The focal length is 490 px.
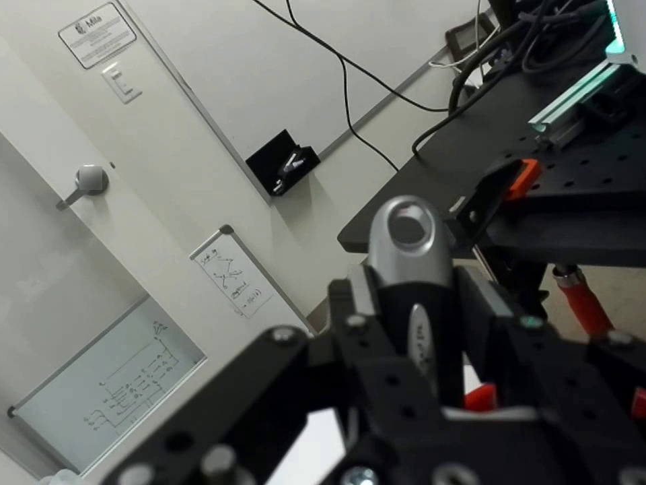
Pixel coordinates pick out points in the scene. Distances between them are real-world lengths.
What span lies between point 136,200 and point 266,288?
544 millimetres

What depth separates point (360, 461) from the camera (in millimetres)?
87

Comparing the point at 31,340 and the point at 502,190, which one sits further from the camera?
the point at 31,340

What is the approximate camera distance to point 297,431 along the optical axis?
120 millimetres

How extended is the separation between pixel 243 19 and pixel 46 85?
0.628m

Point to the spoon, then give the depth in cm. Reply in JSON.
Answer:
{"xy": [411, 260], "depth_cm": 15.6}

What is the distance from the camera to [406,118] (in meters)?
1.936

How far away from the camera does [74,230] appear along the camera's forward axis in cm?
146.3

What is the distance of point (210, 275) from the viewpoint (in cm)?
164.7

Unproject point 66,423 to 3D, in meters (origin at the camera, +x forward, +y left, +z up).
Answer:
(1.546, 0.805, -0.567)

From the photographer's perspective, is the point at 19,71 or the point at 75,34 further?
the point at 75,34

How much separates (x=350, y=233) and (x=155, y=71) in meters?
1.218

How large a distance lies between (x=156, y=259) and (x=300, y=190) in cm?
56.6

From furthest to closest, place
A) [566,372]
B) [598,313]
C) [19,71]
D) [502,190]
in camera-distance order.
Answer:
[19,71], [598,313], [502,190], [566,372]

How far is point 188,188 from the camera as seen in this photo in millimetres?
1588

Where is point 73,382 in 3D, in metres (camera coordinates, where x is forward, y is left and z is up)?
(1.541, 0.780, -0.439)

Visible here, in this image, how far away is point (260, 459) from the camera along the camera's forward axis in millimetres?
103

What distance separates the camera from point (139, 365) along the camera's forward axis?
1.617 m
